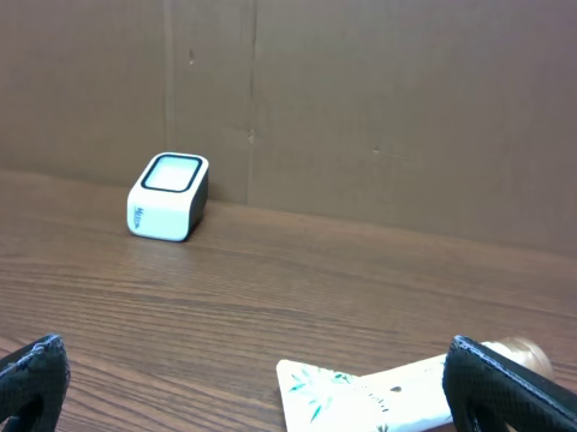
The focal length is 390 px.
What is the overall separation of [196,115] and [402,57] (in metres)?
0.32

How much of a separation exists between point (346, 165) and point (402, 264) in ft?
0.59

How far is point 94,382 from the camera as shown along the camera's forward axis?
0.995 feet

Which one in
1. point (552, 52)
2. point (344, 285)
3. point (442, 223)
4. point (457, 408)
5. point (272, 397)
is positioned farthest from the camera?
point (442, 223)

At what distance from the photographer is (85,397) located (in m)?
0.29

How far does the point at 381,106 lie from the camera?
0.58 metres

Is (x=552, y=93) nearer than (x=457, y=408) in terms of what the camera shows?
No

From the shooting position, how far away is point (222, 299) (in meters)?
0.42

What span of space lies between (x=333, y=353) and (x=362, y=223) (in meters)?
0.31

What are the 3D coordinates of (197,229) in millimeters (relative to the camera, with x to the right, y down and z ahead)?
(-134, 20, 566)

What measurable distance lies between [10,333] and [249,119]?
43.3 centimetres

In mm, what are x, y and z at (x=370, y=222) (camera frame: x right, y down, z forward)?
(133, 11, 651)

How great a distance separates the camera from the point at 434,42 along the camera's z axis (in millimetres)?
538

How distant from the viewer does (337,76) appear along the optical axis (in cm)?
57.5

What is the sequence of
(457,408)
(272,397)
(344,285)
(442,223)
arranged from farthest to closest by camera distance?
(442,223)
(344,285)
(272,397)
(457,408)

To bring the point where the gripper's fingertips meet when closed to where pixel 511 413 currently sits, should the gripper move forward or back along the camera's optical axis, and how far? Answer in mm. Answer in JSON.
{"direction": "back", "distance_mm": 19}

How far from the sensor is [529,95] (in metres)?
0.55

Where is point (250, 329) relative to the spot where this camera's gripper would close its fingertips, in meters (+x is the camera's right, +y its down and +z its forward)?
(-0.029, 0.078, 0.290)

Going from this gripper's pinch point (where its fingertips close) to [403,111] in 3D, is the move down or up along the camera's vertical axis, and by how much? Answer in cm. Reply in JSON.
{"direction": "up", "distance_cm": 18.7}

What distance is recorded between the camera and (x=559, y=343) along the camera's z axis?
415mm

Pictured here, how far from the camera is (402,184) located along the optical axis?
0.62m

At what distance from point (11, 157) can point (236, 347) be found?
0.67m

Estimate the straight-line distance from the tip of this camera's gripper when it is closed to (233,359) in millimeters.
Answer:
270

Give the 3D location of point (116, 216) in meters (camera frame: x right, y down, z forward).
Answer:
(-0.267, 0.001, 0.582)

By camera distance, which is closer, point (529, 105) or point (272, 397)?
point (272, 397)

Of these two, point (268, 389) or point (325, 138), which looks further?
point (325, 138)

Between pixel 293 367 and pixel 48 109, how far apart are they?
0.66m
